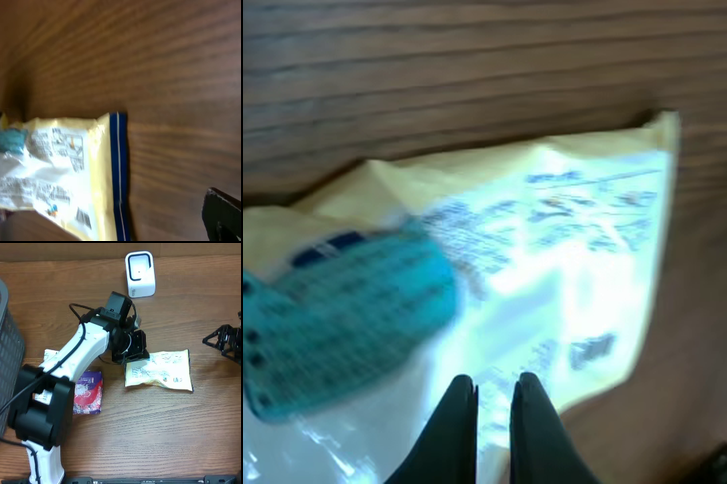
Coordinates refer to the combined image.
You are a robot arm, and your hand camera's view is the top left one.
(1) tool tip to the barcode near x=82, y=217, distance please
Measure in centimeters. Digits only.
Solution: 13
